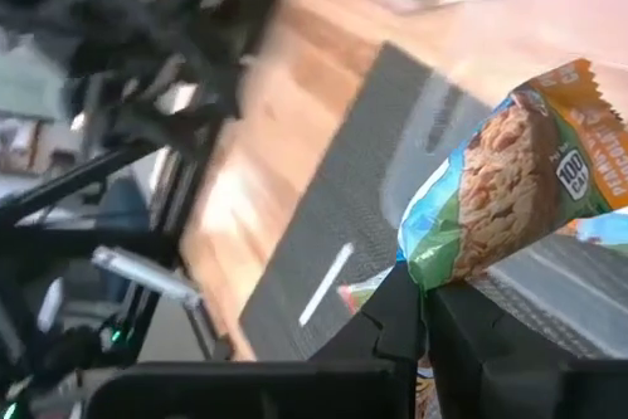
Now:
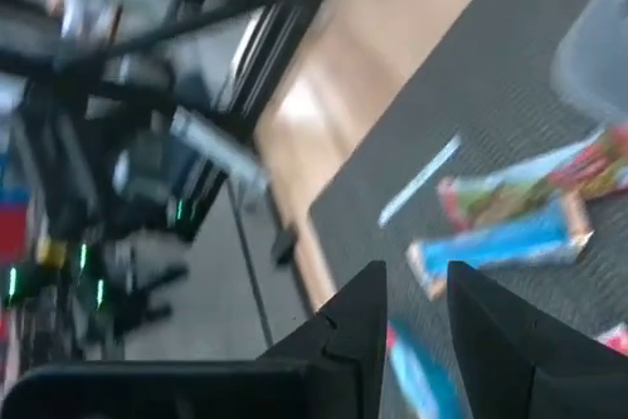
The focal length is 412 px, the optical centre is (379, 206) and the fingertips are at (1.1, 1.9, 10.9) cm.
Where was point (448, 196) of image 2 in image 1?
[349, 297]
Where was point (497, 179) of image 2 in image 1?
[380, 279]
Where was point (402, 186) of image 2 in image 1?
[313, 290]
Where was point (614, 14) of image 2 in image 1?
[420, 153]
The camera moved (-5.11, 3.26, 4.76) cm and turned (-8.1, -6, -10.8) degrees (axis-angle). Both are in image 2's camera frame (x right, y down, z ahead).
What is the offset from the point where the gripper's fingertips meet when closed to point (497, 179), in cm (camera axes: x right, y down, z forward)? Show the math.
In image 1: (380, 279)
Lens distortion: small
Corrected for the turn = (380, 279) rotated by (8.1, 6, 10.8) degrees = (415, 223)
Shift in x = 415 − 497 = -82 px
Pixels from centre = 415 − 379 = 36 px
Depth = (focal length × move right − pixels from centre × move ahead) ÷ shift = (412 × (-5.11) − 36 × 4.76) ÷ (-82) = (-2105.32 − 171.36) ÷ (-82) = -2276.68 ÷ (-82) = 27.8 cm
Right of the camera = (x − centre x) × depth ÷ focal length = (497 − 379) × 27.8 ÷ 412 = 8.0 cm
Down from the camera = (y − centre y) × depth ÷ focal length = (179 − 206) × 27.8 ÷ 412 = -1.8 cm
From the fingertips = (right, down, depth) − fingertips = (8.0, -1.8, 27.8) − (1.1, 1.9, 10.9) = (6.9, -3.7, 16.9) cm
Would closing now pinch that exact spot? no
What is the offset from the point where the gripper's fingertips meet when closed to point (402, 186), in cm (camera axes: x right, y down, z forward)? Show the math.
In image 1: (313, 290)
Lens distortion: small
Corrected for the turn = (313, 290) rotated by (8.1, 6, 10.8) degrees = (349, 221)
Shift in x = 349 − 402 = -53 px
Pixels from centre = 349 − 379 = -30 px
Depth = (focal length × move right − pixels from centre × move ahead) ÷ shift = (412 × (-5.11) − (-30) × 4.76) ÷ (-53) = (-2105.32 − (-142.8)) ÷ (-53) = -1962.52 ÷ (-53) = 37.0 cm
Right of the camera = (x − centre x) × depth ÷ focal length = (402 − 379) × 37.0 ÷ 412 = 2.1 cm
Down from the camera = (y − centre y) × depth ÷ focal length = (186 − 206) × 37.0 ÷ 412 = -1.8 cm
From the fingertips = (right, down, depth) − fingertips = (2.1, -1.8, 37.0) − (1.1, 1.9, 10.9) = (1.0, -3.7, 26.1) cm
Would closing now pinch that exact spot? no
